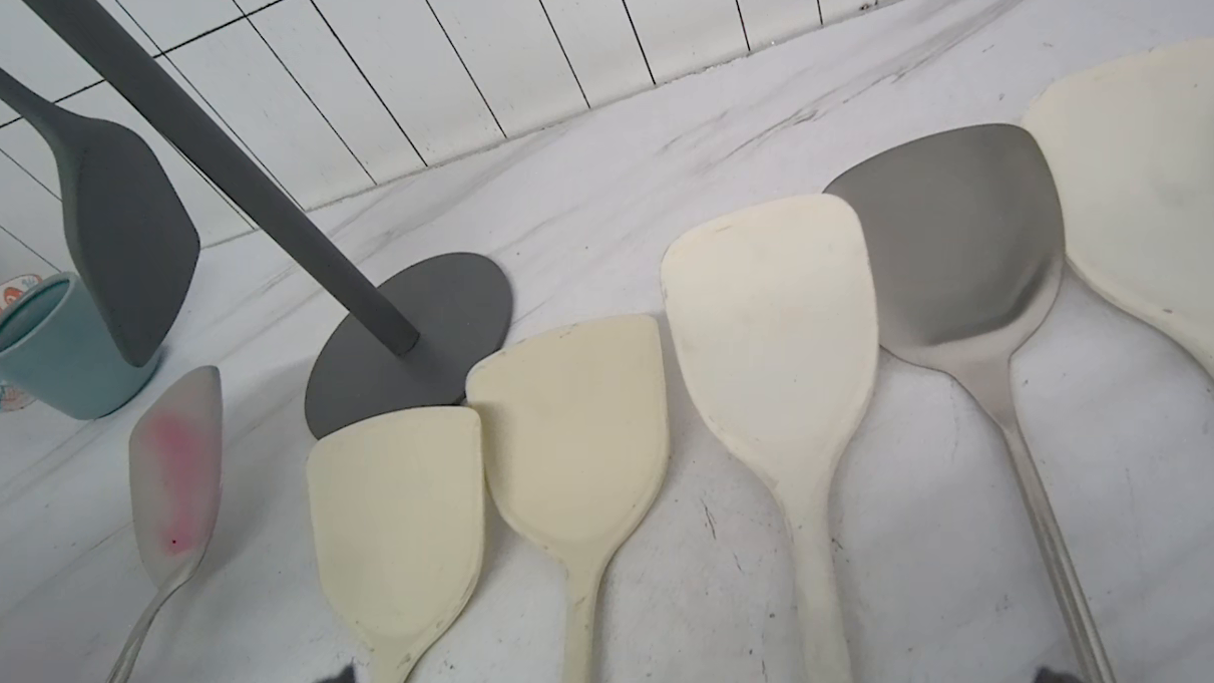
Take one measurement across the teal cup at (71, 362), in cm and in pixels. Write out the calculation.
Actual span ≈ 10.1 cm
Edges: (9, 305), (119, 406)
Apparent span = √((119 - 9)² + (406 - 305)²) = 149 px
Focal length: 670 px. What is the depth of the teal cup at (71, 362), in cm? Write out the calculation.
Depth = focal length × actual span / apparent span = 670 × 10.1 / 149 = 45.4 cm
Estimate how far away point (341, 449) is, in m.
0.311
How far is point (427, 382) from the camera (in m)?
0.384
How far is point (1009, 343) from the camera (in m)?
0.271
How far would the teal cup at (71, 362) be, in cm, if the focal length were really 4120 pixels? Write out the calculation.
Depth = focal length × actual span / apparent span = 4120 × 10.1 / 149 = 279.3 cm
